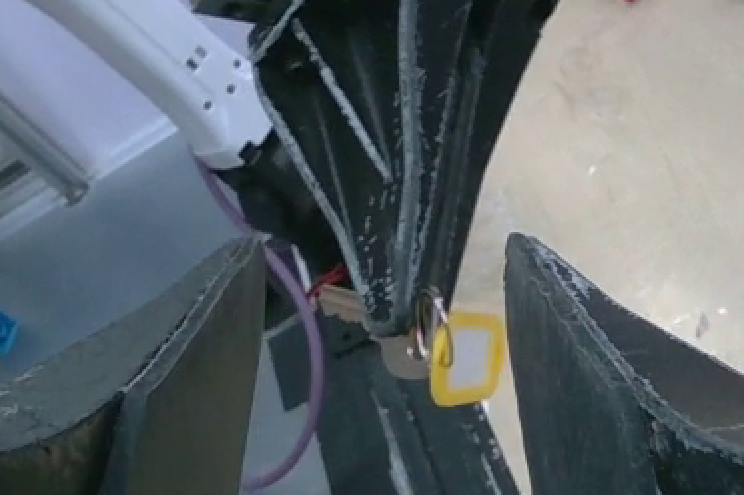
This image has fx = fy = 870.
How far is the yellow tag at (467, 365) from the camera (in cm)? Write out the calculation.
Physical span ≈ 2.1 cm
Edges: (467, 314), (467, 402)
Apparent span = 402 - 314 = 88 px
Distance = focal length * physical span / apparent span = 870 * 2.1 / 88 = 20.8 cm
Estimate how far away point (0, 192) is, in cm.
96.5
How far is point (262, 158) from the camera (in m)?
0.554
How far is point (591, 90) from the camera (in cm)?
66.9
